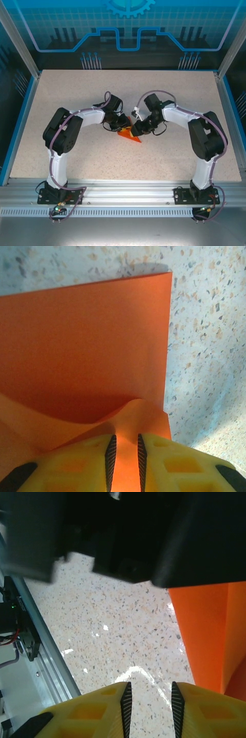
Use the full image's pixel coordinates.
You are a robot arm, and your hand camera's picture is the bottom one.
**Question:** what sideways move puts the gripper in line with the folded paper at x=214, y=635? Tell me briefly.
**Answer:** Approximately 4.2 centimetres to the right.

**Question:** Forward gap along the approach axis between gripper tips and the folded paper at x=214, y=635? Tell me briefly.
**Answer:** It's 4.6 centimetres.

